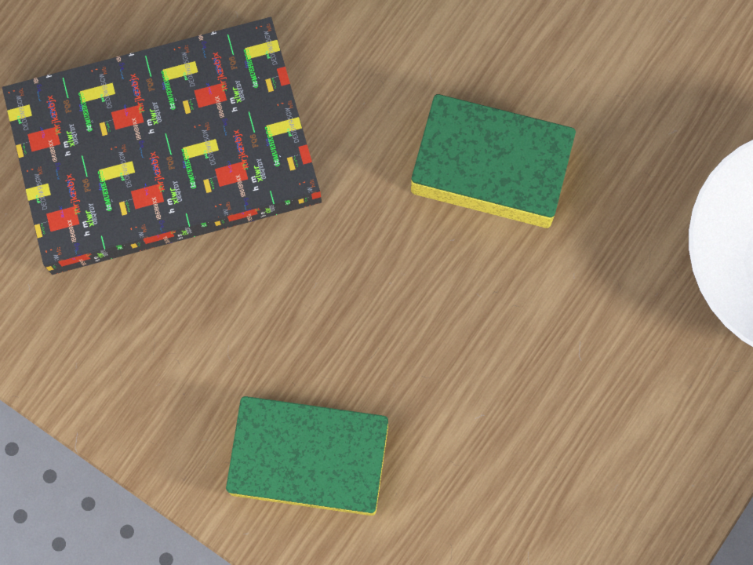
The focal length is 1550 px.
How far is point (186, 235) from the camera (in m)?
1.184
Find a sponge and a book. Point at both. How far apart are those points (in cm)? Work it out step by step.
Sponge: pixel (492, 161), depth: about 116.7 cm
Book: pixel (160, 146), depth: about 117.7 cm
Difference across the image: about 25.2 cm
Depth difference = 117.7 - 116.7 = 1.0 cm
Distance = sqrt(difference across the image^2 + depth difference^2) = sqrt(25.2^2 + 1.0^2) = 25.2 cm
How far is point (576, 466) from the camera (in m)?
1.149
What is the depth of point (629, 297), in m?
1.178
